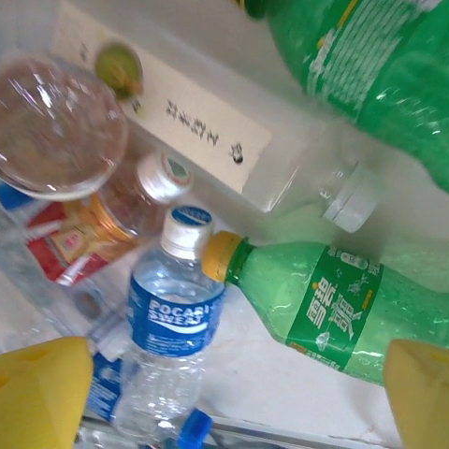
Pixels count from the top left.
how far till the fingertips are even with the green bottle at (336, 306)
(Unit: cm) Roughly 7.0 centimetres
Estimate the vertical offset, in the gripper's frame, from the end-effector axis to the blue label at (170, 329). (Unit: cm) Down 8.4 centimetres
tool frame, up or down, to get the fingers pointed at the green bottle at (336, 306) Down
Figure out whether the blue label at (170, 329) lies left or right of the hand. Left
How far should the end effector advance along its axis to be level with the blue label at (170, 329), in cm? Roughly 10.0 centimetres
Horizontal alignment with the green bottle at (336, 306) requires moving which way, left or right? Right
